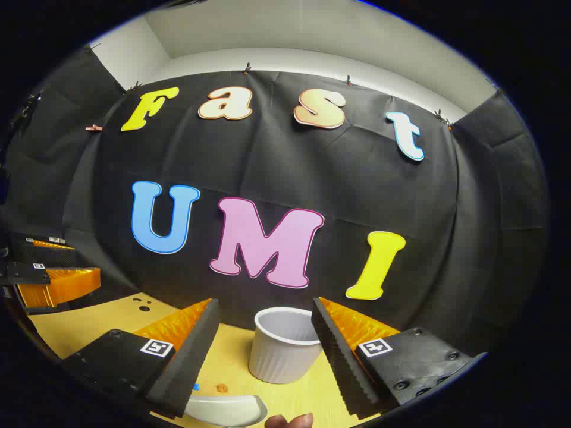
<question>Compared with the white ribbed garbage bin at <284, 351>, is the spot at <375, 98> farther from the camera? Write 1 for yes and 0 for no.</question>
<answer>1</answer>
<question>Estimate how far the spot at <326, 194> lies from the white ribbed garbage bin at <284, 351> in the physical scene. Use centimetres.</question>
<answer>Approximately 55.3cm</answer>
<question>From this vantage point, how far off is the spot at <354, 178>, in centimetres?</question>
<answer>Approximately 65.4cm</answer>
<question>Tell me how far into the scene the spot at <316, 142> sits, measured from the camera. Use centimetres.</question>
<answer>Approximately 66.1cm</answer>
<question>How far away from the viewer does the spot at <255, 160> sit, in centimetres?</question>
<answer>Approximately 65.3cm</answer>
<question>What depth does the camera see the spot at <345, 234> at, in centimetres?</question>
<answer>Approximately 64.8cm</answer>
